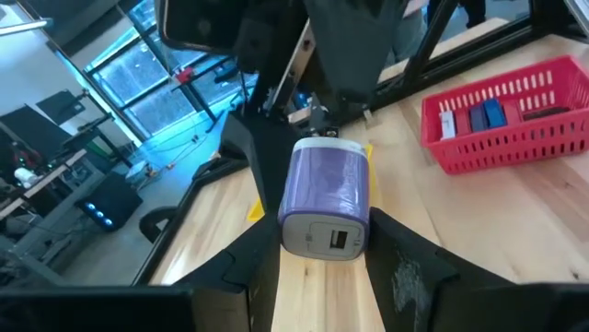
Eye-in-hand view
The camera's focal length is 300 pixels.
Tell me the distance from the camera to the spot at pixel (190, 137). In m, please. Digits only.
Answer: 4.50
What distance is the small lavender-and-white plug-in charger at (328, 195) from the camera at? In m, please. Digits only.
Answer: 0.09
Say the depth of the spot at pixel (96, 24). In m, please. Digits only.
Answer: 4.08
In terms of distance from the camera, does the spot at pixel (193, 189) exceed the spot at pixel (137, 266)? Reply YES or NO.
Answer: NO.
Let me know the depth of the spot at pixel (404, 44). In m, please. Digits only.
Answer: 1.17
